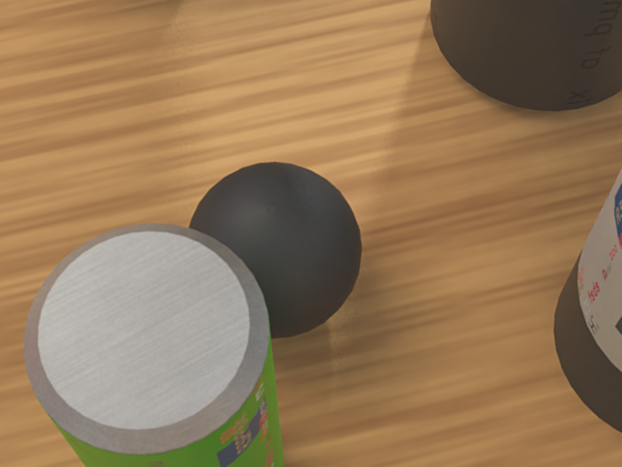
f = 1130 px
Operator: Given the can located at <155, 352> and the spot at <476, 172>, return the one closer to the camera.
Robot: The can located at <155, 352>.
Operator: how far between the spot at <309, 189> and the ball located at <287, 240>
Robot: 1.9 cm.
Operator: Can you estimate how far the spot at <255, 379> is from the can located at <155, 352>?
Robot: 2.2 cm.
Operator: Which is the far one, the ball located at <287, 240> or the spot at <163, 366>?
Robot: The ball located at <287, 240>.
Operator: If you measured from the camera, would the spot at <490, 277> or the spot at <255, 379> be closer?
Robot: The spot at <255, 379>.
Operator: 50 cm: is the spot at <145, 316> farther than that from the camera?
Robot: No.
